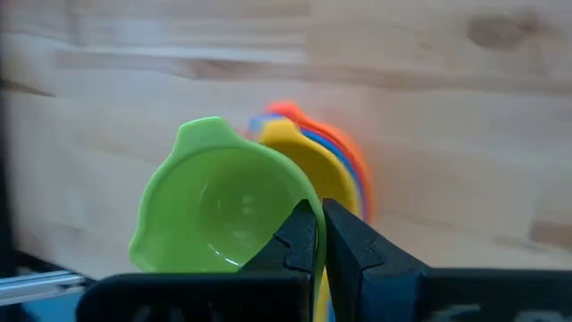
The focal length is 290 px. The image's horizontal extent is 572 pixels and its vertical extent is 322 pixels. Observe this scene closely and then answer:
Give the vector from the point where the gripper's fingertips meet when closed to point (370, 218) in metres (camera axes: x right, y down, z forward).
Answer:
(0.042, 0.019, 0.086)

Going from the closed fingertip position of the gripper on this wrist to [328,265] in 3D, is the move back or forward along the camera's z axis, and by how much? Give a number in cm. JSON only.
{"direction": "back", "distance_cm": 2.1}

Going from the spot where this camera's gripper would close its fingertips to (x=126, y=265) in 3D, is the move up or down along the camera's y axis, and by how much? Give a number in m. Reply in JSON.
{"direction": "down", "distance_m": 0.084}

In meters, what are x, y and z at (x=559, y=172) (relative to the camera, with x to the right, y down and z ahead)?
(0.144, 0.005, 0.156)

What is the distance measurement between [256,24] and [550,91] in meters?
0.177

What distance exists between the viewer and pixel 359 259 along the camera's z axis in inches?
2.51

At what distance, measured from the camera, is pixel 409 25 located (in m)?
0.169

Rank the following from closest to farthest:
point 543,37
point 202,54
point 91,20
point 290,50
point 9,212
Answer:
point 543,37 < point 290,50 < point 202,54 < point 91,20 < point 9,212

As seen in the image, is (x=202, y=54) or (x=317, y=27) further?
(x=202, y=54)

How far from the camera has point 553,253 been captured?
163 mm

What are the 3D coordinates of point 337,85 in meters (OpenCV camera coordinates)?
(0.029, -0.050, 0.189)

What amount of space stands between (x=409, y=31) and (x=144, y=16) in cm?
20.2

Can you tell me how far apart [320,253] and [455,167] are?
12.4 centimetres

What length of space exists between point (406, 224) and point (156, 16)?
24.1 cm

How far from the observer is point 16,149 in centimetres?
31.9

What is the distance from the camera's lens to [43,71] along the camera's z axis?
0.283 meters

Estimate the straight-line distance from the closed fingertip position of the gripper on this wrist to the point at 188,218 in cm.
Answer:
5.5

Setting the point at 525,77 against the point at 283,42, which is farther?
the point at 283,42

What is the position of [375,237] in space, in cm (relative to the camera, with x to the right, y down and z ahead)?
(2.1, 1.9, 7.5)

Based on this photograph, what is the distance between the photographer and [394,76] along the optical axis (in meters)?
0.176

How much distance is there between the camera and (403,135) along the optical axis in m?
0.180

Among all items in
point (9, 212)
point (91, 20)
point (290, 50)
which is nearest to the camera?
point (290, 50)

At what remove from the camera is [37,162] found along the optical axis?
12.22 inches

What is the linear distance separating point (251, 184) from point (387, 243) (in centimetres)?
6.4

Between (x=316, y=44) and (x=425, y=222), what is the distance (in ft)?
0.438

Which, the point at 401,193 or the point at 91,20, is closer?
the point at 401,193

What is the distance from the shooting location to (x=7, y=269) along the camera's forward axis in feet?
1.123
